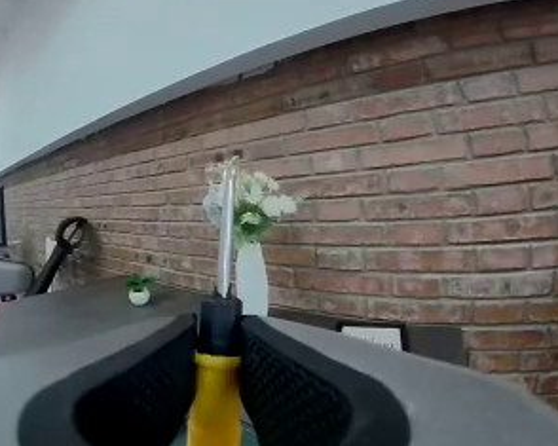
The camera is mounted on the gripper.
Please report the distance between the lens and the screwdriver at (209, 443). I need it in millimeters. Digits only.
102
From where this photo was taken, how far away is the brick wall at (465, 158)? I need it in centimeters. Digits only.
56.3
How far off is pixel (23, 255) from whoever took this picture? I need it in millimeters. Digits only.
1991
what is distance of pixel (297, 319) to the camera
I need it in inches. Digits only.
28.5
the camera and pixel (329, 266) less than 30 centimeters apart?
No.
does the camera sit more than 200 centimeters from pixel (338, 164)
No.
